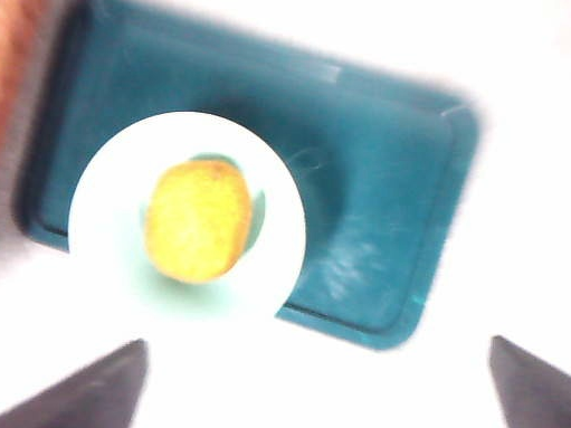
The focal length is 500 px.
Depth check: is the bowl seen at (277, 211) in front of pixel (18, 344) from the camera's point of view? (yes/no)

yes

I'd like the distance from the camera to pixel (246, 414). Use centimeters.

31.7 cm

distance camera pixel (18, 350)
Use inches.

13.3 in

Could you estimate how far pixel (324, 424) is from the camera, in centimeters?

31.0 cm

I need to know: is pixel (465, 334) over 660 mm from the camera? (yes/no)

no

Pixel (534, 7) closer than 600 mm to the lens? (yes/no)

yes

